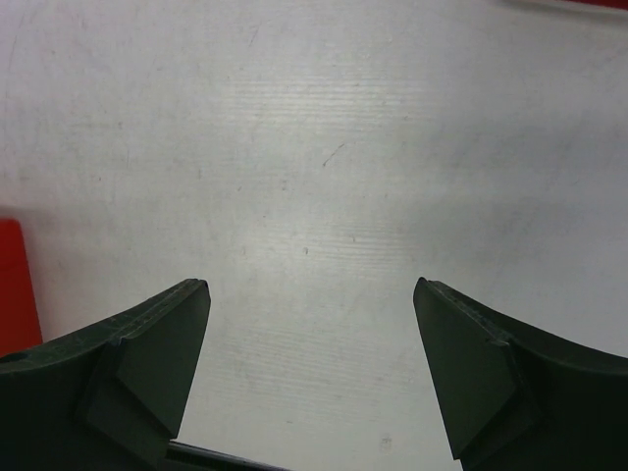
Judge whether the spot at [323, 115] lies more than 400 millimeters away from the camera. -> No.
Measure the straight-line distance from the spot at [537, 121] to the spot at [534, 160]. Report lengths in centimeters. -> As the crow flies, the spot at [537, 121] to the spot at [534, 160] is 2.4 centimeters.
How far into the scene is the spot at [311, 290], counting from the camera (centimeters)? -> In this image, the depth of the spot at [311, 290] is roughly 30.9 centimeters.
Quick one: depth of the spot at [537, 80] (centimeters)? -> Along the camera's viewing axis, the spot at [537, 80] is 23.3 centimeters out.
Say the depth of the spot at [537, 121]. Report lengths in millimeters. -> Seen from the camera, the spot at [537, 121] lies at a depth of 238 millimeters.
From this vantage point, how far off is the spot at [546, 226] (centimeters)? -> From the viewpoint of this photo, the spot at [546, 226] is 25.2 centimeters away.
